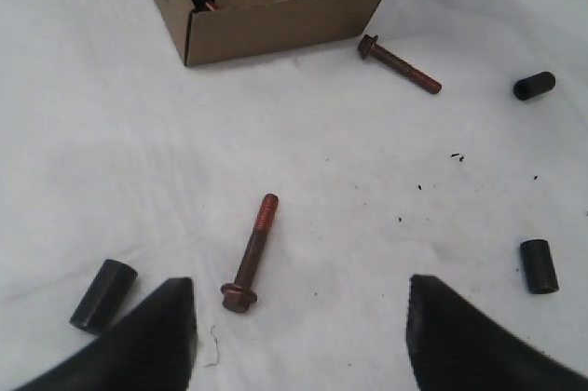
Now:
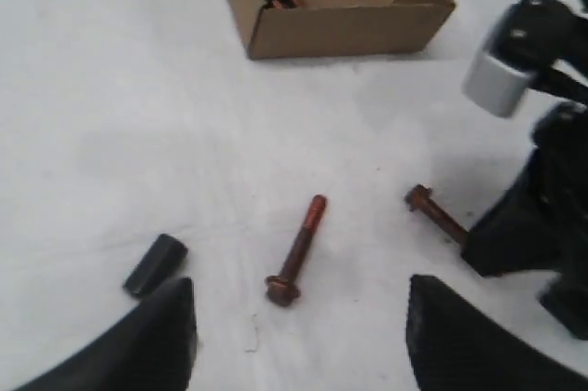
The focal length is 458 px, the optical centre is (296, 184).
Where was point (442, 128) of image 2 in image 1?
[389, 113]
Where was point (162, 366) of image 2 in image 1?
on the gripper
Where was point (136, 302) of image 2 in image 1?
[87, 334]
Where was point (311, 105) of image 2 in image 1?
[253, 106]
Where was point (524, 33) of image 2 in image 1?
moved
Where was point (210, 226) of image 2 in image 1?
[158, 243]
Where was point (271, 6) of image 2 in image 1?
[201, 9]
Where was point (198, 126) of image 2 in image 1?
[136, 141]
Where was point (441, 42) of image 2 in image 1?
[379, 23]
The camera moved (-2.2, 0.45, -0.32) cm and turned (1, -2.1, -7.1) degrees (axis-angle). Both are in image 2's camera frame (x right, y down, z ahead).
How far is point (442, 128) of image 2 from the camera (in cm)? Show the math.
In image 1: (389, 113)
Lens distortion: small
Without the rotation = (389, 113) rotated by (-1, 2.1, 7.1) degrees = (414, 134)
Parallax in x = 414 - 442 = -28 px
Pixels from centre = 414 - 296 = 118 px
Depth = (focal length * move right - pixels from centre * move ahead) / parallax = (458 * (-2.2) - 118 * (-0.32)) / (-28) = (-1007.6 - (-37.76)) / (-28) = -969.84 / (-28) = 34.6 cm
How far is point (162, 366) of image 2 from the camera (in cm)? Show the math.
In image 1: it moves with the camera, so can't triangulate
Estimated depth ~ 9.4 cm
